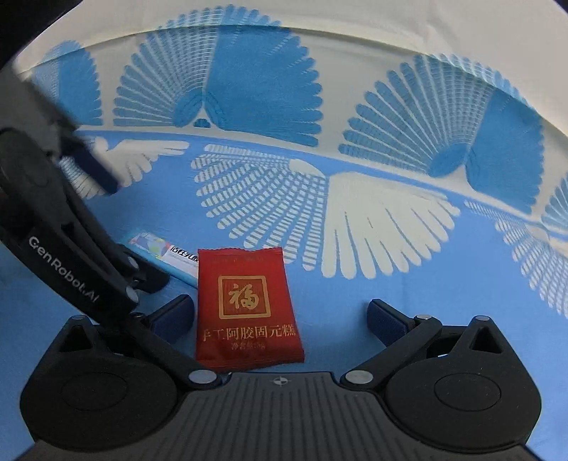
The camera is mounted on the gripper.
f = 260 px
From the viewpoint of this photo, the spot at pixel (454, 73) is 18.9 centimetres away.
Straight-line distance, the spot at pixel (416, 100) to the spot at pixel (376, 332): 22.5 centimetres.
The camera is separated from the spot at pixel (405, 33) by 18.3 centimetres.
